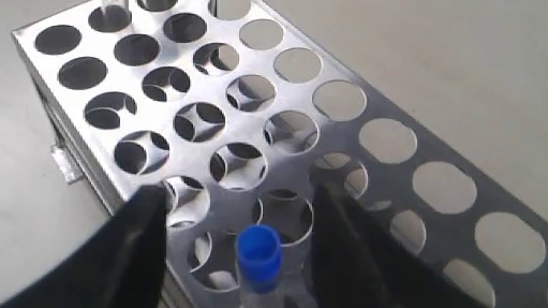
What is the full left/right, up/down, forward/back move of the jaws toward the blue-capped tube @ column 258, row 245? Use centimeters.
0.4 cm to the right, 1.4 cm down, 0.9 cm forward
